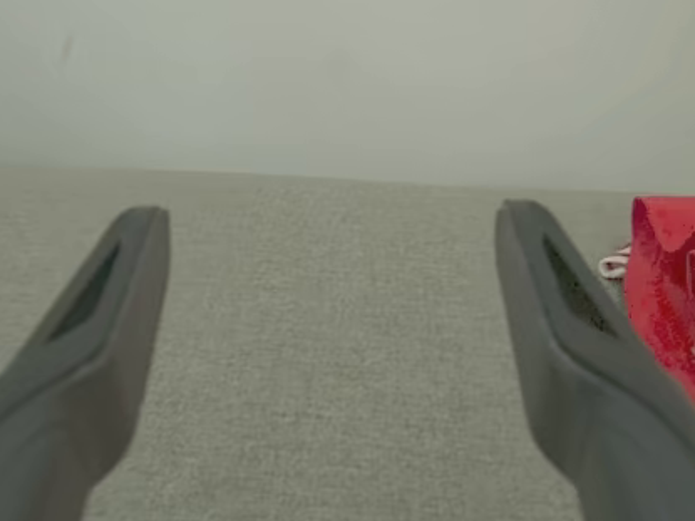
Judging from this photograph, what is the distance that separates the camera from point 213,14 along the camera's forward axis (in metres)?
0.52

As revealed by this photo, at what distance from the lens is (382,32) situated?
520 mm

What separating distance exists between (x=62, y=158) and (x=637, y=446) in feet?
1.84

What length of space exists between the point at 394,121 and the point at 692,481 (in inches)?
19.45

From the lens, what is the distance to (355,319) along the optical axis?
0.29 m

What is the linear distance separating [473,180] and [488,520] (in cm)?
37.4

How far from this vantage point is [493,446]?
247 mm

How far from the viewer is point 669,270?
28.8 cm

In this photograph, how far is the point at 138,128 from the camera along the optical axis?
0.56 metres

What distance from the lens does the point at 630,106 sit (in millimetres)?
537

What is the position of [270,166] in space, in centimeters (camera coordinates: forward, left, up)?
(57.5, 5.3, 6.7)

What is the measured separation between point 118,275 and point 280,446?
0.512ft

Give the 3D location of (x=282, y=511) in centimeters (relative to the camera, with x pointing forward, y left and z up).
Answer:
(22.3, 1.7, -6.6)

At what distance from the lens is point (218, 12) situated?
0.52m

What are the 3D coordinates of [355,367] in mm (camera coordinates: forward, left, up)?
(272, -3, -34)

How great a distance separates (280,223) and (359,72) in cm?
21.5

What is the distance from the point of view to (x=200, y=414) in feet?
0.82

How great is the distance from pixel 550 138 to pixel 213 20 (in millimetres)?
237
